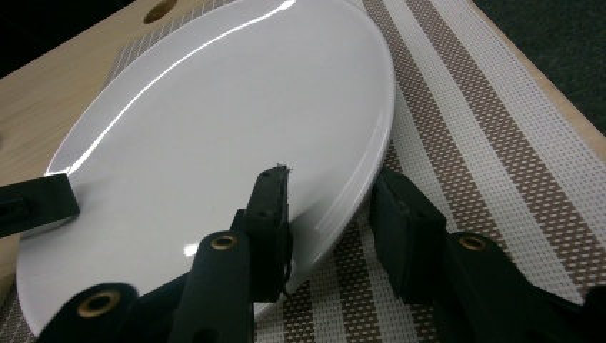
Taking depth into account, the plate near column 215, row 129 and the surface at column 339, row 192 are 98 mm apart.
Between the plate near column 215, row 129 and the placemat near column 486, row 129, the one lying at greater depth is the plate.
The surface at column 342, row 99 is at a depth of 122 mm.
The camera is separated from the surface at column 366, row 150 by 96 mm.
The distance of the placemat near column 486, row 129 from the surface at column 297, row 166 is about 77 mm.
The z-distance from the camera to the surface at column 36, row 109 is 351 mm.
